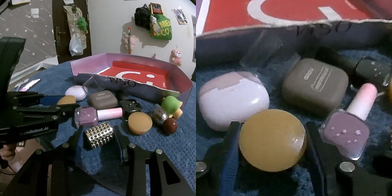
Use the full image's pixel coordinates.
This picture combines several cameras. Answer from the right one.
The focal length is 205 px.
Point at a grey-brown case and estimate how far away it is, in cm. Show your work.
Location: (315, 86)
Endpoints: (285, 76), (343, 98)
Size in pixels = √((343 − 285)² + (98 − 76)²) = 62 px
Physical size ≈ 4.9 cm
Depth = focal length × physical size / size in pixels = 205 × 4.9 / 62 = 16.2 cm
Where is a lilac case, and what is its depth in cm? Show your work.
Location: (234, 101)
Endpoints: (200, 113), (262, 84)
Size in pixels = √((262 − 200)² + (113 − 84)²) = 68 px
Physical size ≈ 5.0 cm
Depth = focal length × physical size / size in pixels = 205 × 5.0 / 68 = 15.1 cm
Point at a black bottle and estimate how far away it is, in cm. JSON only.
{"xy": [359, 66], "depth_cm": 17.1}
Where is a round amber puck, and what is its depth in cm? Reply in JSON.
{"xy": [272, 145], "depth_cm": 10.4}
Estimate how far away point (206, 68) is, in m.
0.194
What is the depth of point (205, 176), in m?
0.073
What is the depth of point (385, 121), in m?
0.148
